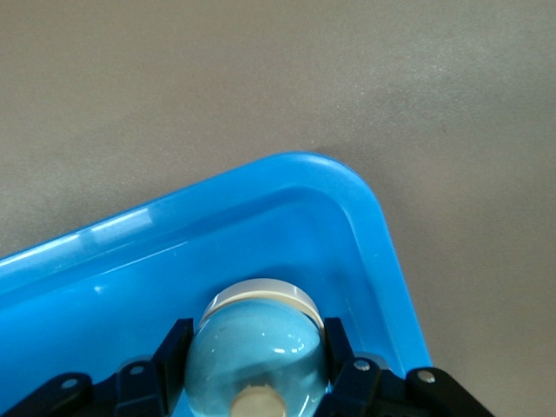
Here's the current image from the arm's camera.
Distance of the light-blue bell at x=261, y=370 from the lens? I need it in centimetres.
11.8 centimetres from the camera.
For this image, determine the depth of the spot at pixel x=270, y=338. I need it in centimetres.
Around 12.2 centimetres.
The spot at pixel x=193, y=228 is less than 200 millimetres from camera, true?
Yes
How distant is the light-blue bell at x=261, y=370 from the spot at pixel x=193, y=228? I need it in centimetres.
Best guess: 6.7 centimetres.
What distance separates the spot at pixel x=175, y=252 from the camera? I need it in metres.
Looks like 0.166 metres.
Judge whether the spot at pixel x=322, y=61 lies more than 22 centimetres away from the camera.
No
